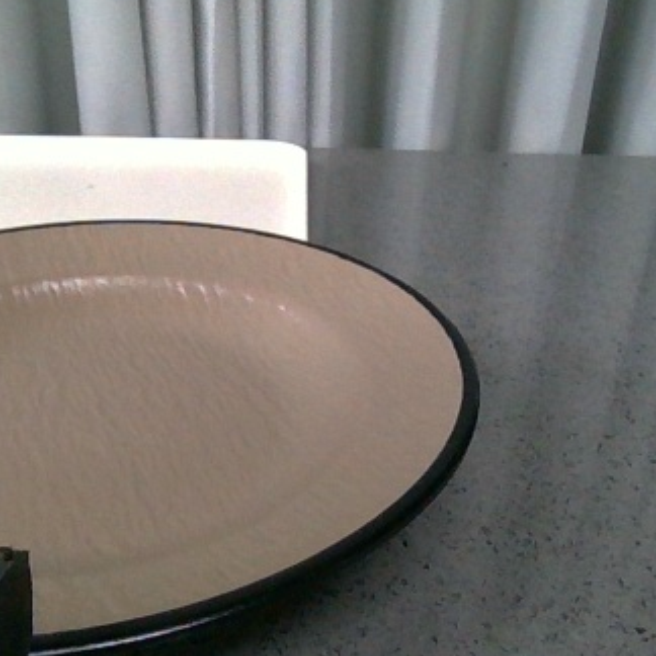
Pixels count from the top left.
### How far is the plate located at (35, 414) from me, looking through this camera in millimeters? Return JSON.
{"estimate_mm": 262}

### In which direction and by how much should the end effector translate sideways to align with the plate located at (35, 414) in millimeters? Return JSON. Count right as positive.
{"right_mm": -87}

